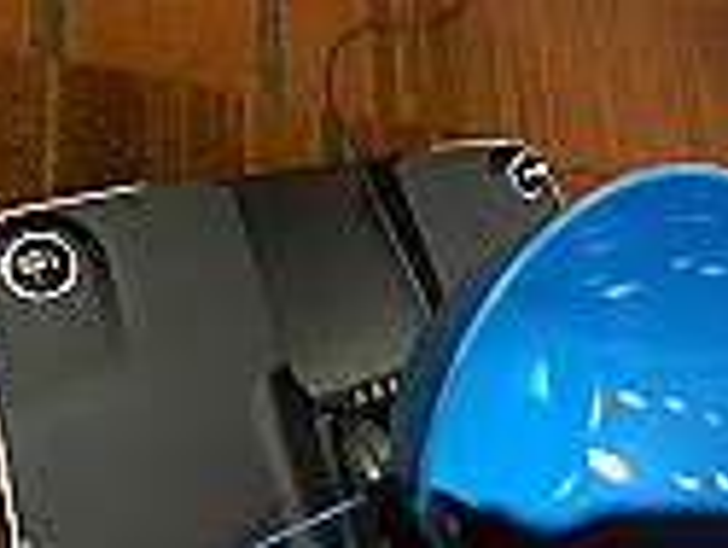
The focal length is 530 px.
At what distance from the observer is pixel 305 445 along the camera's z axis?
0.429m

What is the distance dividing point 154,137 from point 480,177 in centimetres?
45.5

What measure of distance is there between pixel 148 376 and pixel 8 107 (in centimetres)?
47.1

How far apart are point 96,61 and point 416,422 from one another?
76.4 centimetres

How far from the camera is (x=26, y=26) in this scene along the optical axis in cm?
66.7

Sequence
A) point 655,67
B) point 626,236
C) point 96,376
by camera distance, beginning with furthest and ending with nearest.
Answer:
point 655,67, point 96,376, point 626,236

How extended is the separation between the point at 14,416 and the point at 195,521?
0.512ft

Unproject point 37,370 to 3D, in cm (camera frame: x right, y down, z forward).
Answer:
(-24.7, 7.3, 37.9)

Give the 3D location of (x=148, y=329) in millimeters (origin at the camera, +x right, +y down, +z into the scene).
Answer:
(-177, 46, 420)

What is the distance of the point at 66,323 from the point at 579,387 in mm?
367

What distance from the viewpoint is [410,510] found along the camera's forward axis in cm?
12.2

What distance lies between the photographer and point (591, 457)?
20.1 centimetres

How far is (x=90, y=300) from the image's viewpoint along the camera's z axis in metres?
0.404

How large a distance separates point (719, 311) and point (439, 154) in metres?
0.466

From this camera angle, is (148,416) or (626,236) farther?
(148,416)

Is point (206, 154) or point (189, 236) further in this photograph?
point (206, 154)

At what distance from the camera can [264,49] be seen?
84.9 cm

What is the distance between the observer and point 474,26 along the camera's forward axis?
1.104 m

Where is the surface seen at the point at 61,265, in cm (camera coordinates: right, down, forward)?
(-24.0, -0.7, 39.7)

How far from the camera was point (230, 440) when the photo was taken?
16.57 inches

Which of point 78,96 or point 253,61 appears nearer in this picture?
point 78,96

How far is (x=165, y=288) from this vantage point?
1.420 feet

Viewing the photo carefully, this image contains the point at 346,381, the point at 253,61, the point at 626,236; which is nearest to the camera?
the point at 626,236
